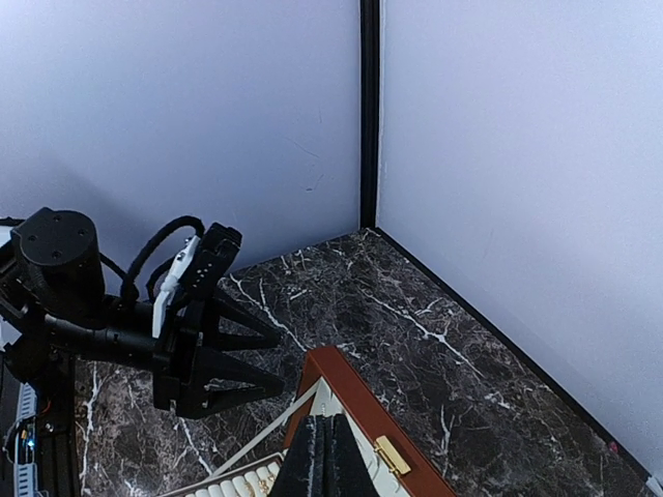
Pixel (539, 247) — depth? Close to 0.469 m.
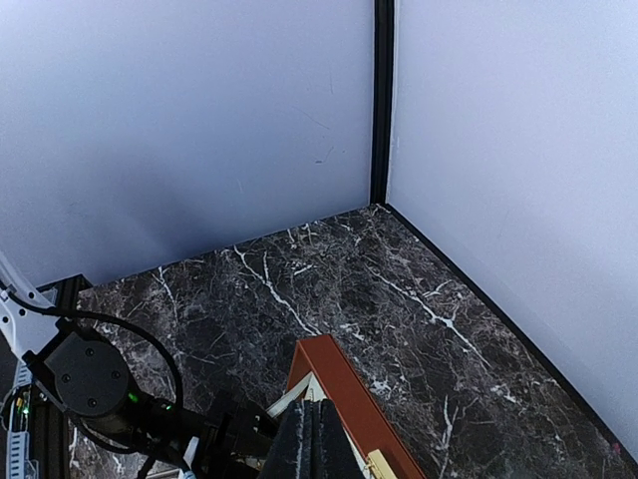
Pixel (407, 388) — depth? Close to 0.426 m.
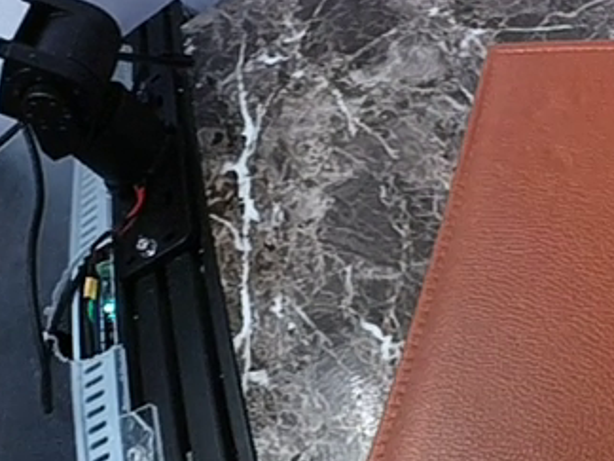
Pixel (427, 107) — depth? Close to 0.372 m.
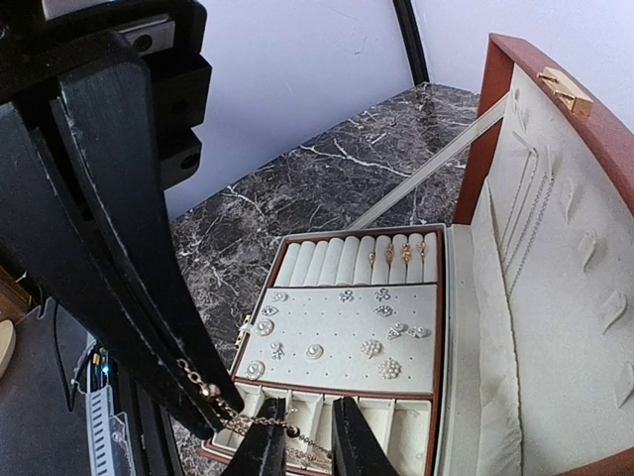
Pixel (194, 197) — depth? Close to 0.665 m.
